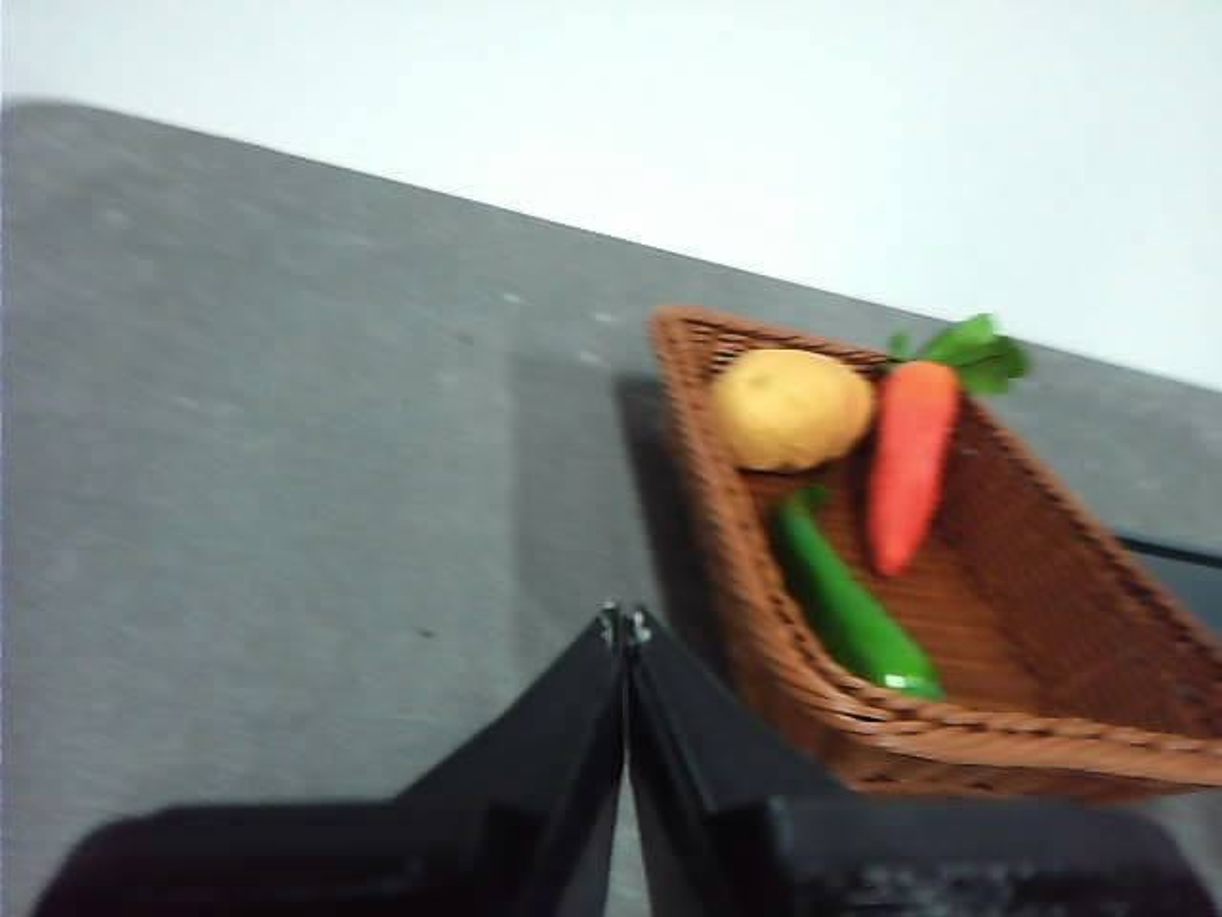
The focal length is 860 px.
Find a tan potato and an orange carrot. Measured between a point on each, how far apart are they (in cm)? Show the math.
Tan potato: at (787, 405), depth ≈ 42.0 cm
Orange carrot: at (911, 461), depth ≈ 42.7 cm
Difference across the image ≈ 6.8 cm
Depth difference = 42.7 - 42.0 = 0.7 cm
Distance = sqrt(difference across the image^2 + depth difference^2) = sqrt(6.8^2 + 0.7^2) = 6.8 cm
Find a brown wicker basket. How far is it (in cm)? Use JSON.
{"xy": [1127, 734], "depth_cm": 26.2}
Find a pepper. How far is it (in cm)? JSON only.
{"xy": [850, 604], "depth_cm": 31.9}
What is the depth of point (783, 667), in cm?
25.1
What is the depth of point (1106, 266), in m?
0.825
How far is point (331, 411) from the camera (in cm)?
40.0
